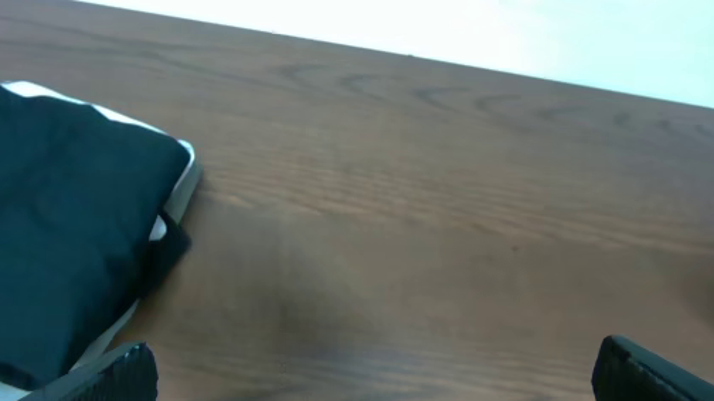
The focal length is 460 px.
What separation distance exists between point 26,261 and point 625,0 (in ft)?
2.573

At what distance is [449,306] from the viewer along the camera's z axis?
449 millimetres

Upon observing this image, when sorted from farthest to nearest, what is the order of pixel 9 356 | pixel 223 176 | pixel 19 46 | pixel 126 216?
pixel 19 46
pixel 223 176
pixel 126 216
pixel 9 356

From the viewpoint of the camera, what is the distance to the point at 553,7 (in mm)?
674

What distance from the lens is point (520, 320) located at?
1.483 feet

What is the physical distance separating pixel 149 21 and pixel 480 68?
0.514 meters

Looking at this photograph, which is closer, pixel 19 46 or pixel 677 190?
pixel 19 46

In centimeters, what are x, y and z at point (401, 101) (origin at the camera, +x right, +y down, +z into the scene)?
(6.4, -14.1, 65.3)

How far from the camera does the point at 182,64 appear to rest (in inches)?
24.43

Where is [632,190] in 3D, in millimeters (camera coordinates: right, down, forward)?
(377, -14, 617)

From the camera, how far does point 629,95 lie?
0.785 metres

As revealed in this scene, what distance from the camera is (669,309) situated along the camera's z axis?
1.624 ft

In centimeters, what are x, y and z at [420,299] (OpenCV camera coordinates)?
(6.2, 9.7, 44.8)

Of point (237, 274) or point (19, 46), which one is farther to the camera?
point (19, 46)

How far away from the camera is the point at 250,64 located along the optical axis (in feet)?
2.122

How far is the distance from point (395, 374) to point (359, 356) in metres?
0.035

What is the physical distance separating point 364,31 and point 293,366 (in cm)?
51.6

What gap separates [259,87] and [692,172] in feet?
2.106

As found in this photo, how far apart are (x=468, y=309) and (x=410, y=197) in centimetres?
14.7

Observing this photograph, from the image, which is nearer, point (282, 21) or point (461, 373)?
point (461, 373)

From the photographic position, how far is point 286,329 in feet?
1.329

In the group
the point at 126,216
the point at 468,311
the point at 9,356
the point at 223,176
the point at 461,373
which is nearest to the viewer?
the point at 9,356

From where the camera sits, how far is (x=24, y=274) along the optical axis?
10.61 inches
